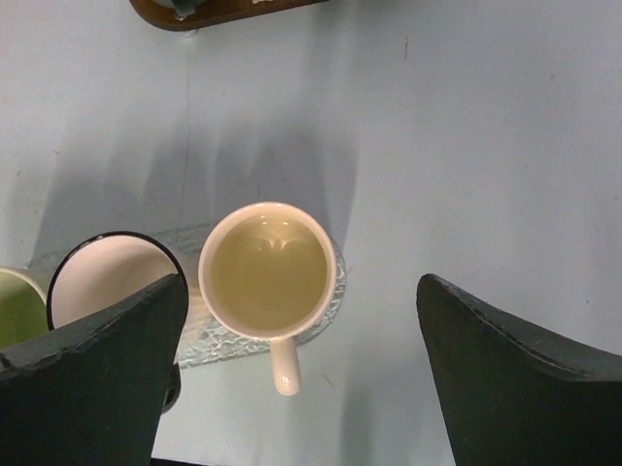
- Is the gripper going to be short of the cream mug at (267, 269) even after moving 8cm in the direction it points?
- yes
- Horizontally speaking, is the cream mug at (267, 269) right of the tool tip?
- no
